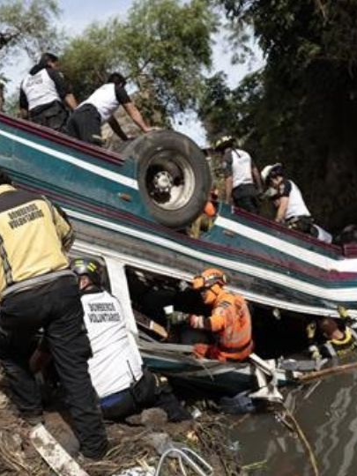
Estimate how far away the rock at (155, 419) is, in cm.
469.5
